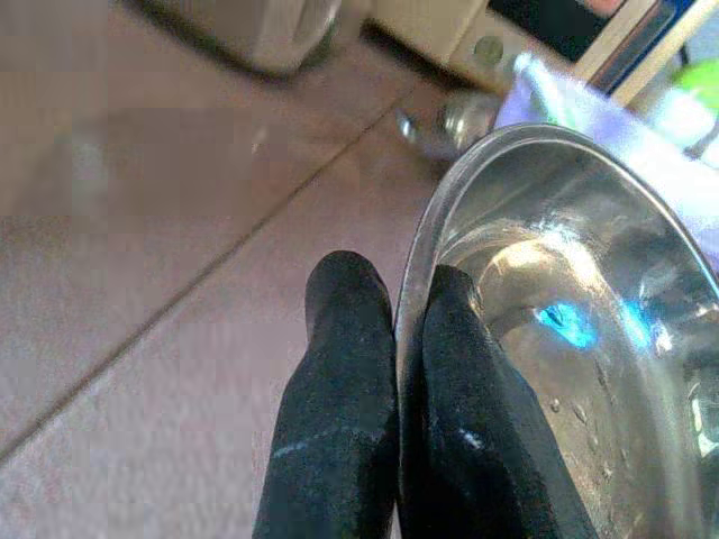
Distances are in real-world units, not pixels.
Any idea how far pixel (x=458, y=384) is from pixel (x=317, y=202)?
15.1 centimeters.

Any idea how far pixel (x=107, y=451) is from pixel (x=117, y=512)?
1.4 centimeters.

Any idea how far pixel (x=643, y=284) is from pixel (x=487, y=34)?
21.2 centimeters.

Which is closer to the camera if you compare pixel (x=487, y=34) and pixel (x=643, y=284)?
Pixel (x=643, y=284).

